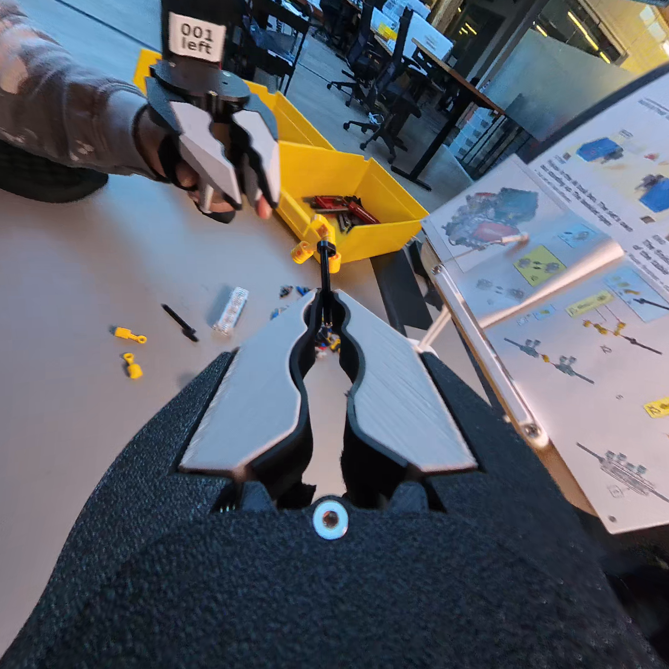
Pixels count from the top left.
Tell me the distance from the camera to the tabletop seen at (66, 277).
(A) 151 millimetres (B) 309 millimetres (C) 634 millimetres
B
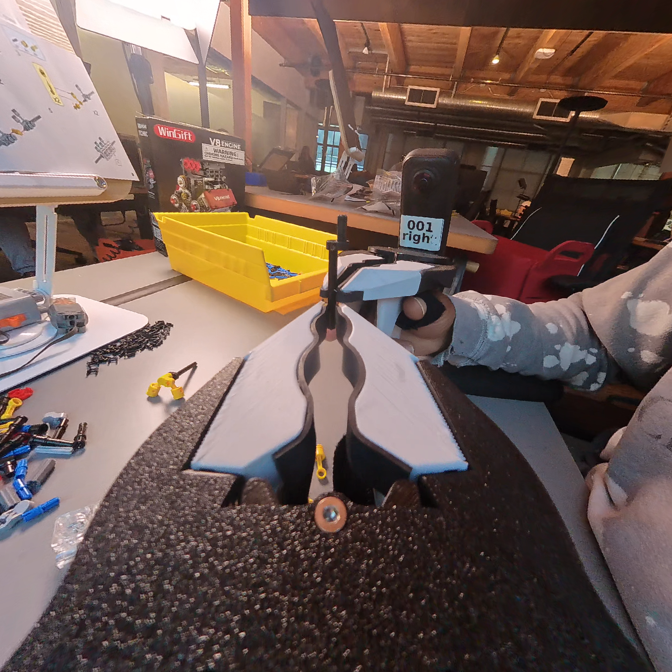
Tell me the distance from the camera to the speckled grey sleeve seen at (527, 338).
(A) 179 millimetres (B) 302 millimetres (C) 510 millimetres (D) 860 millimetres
B
